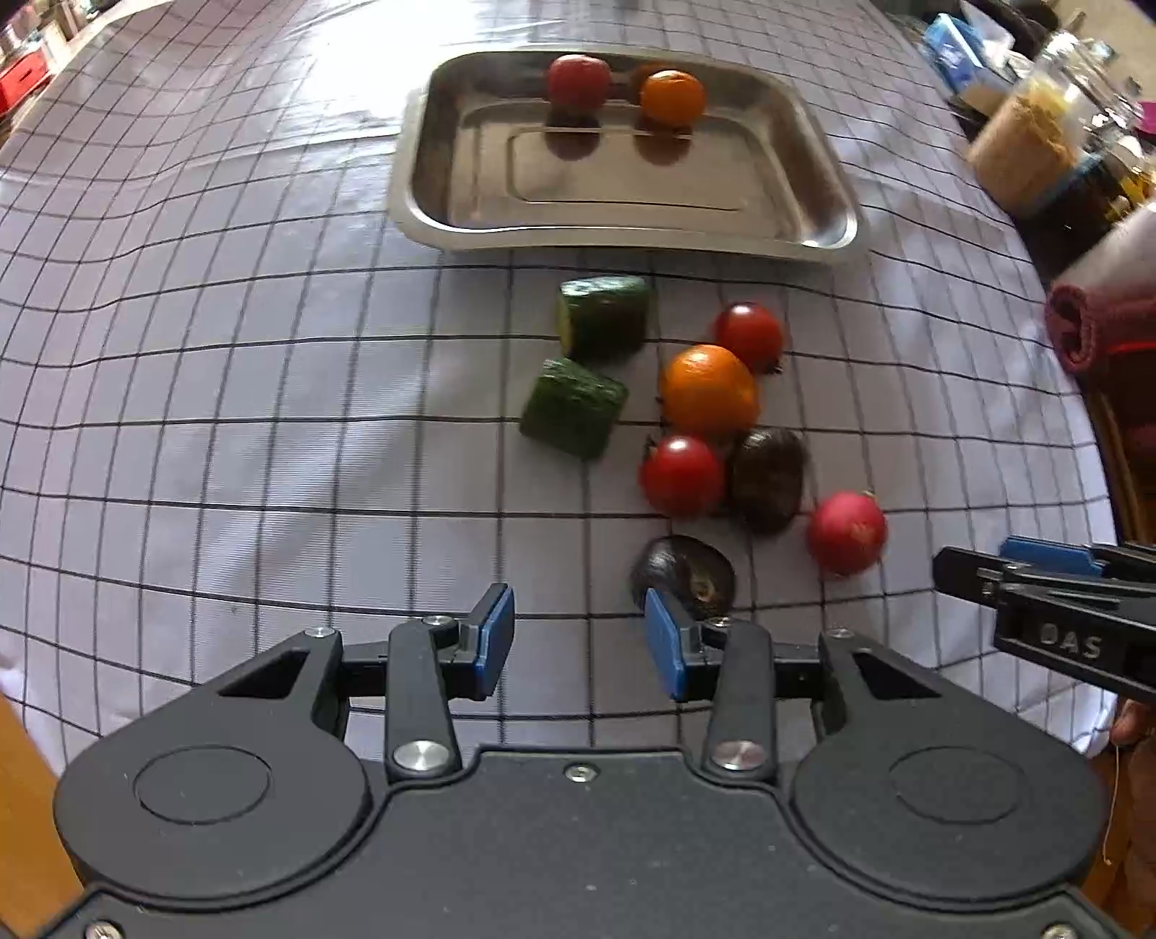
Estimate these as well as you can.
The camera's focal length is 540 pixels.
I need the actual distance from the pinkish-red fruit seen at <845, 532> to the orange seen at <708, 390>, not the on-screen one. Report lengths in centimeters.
~8.1 cm
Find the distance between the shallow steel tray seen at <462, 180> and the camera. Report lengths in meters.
~0.265 m
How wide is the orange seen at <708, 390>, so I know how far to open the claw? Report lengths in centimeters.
~4.1 cm
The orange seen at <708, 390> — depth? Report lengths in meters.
~0.209 m
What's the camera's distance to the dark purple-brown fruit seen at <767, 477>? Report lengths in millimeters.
~208 mm
